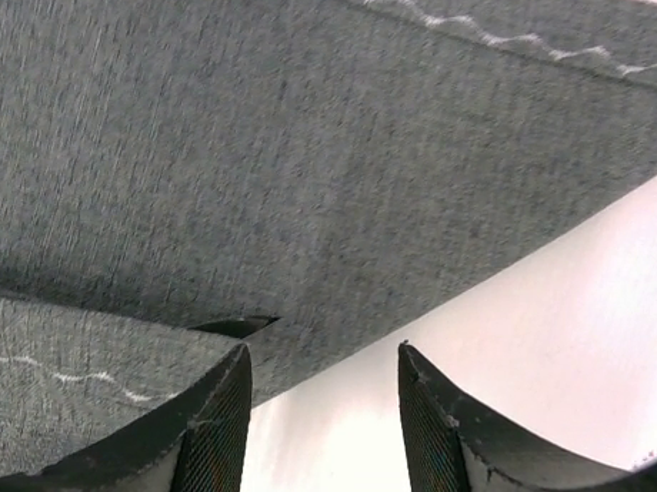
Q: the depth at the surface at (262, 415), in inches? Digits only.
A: 7.7
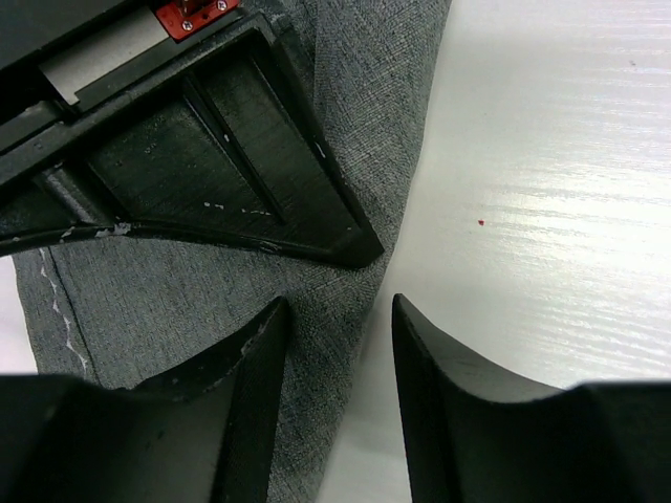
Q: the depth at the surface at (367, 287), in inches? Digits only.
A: 6.3
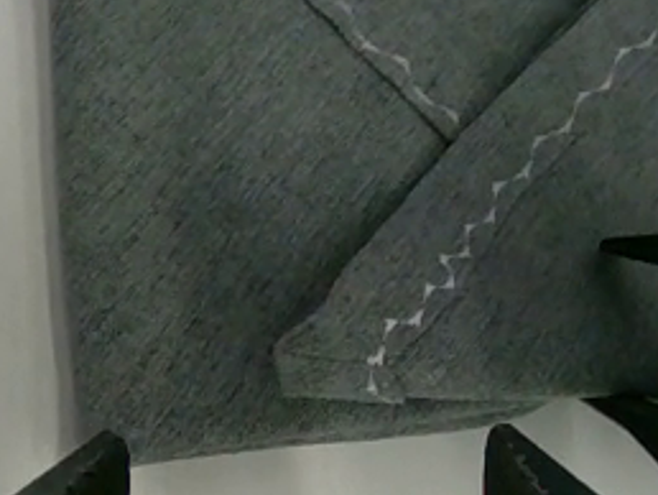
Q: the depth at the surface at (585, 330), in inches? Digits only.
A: 11.6
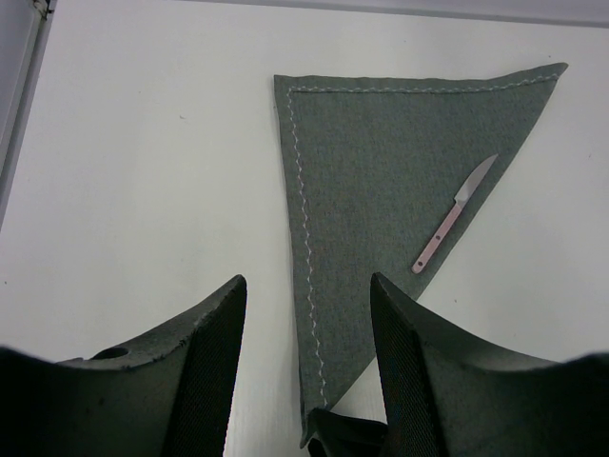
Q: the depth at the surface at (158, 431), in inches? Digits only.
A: 2.7
